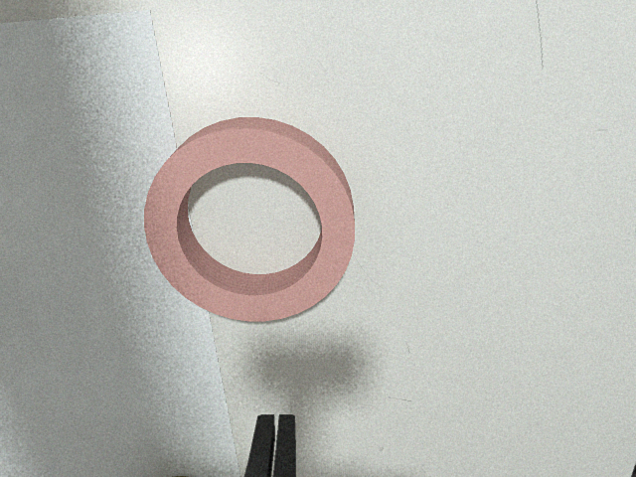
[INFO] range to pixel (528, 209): 30.9 cm
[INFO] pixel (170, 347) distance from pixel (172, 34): 18.8 cm
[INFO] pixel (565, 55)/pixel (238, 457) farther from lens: Pixel (238, 457)
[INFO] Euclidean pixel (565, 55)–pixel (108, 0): 22.3 cm
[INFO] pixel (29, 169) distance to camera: 30.7 cm
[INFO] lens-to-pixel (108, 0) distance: 27.0 cm
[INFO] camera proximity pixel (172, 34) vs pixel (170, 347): Pixel (172, 34)
